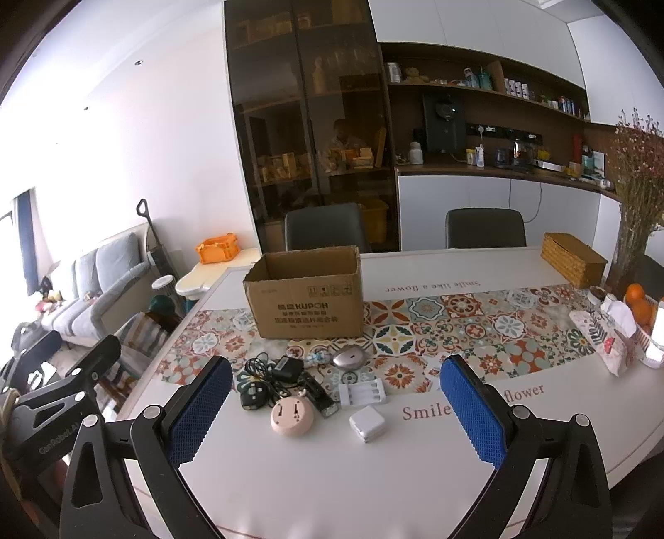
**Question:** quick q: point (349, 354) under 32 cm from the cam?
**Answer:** No

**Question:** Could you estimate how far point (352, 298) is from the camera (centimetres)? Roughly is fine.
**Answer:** 48 cm

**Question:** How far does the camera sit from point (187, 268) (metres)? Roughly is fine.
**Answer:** 2.04 m

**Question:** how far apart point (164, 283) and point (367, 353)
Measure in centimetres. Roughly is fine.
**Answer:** 161 cm

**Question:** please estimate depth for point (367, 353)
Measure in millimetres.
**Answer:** 496 mm

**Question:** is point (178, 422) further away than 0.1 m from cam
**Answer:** No

